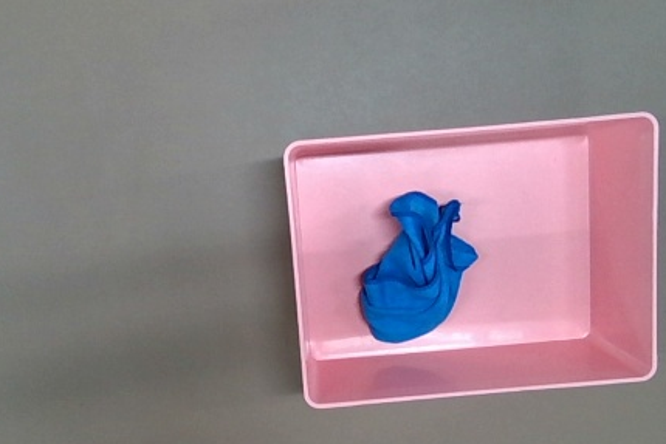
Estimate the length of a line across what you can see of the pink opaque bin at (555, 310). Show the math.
Actual size ≈ 25.5 cm
Edges: (469, 128), (491, 392)
Size in the image = √((491 - 469)² + (392 - 128)²) = 265 px
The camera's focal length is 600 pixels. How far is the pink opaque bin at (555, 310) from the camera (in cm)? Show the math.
Distance = focal length · actual size / size in the image = 600 · 25.5 / 265 = 57.7 cm
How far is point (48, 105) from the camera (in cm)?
60.2
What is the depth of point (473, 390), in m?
0.545
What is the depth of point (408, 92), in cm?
59.8
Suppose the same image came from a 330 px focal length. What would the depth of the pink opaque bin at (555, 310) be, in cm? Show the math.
Distance = focal length · actual size / size in the image = 330 · 25.5 / 265 = 31.8 cm
